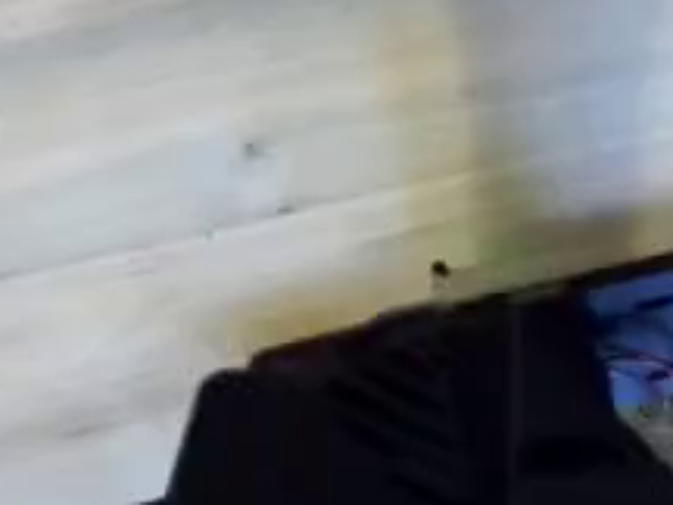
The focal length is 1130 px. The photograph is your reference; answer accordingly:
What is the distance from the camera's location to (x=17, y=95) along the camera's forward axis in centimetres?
36.2

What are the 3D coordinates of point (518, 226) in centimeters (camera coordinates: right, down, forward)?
(6.5, -0.9, 39.9)

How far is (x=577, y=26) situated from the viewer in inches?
13.59

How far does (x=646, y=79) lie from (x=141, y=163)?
16.6 centimetres

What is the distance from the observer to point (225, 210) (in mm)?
394

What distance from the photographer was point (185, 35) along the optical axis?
0.349 metres

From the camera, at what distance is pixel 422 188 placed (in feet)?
1.273

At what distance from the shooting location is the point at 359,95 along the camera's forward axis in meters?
0.362

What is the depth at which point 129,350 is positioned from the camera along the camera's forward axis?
17.21 inches

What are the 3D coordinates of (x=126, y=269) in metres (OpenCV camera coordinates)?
(-0.071, 0.006, 0.410)

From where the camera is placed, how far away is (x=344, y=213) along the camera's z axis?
15.51 inches

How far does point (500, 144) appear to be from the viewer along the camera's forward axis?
0.375 meters

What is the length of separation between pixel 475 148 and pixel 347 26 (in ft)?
0.204

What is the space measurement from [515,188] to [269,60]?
96mm

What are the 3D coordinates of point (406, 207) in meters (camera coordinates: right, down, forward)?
(0.025, -0.016, 0.393)
